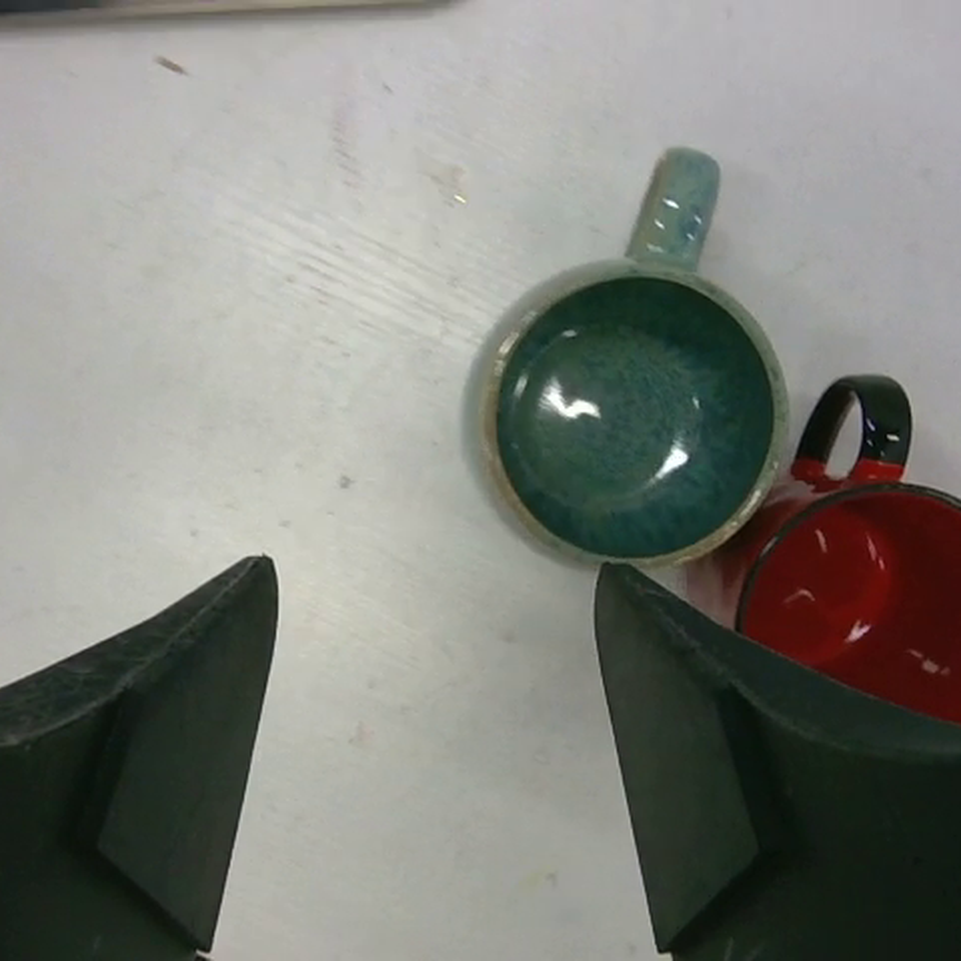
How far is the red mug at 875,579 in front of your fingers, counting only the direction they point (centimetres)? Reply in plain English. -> To be level with the red mug at 875,579, the gripper must still advance 8.3 centimetres.
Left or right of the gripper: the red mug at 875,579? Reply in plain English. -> Measured against the claw, the red mug at 875,579 lies right.
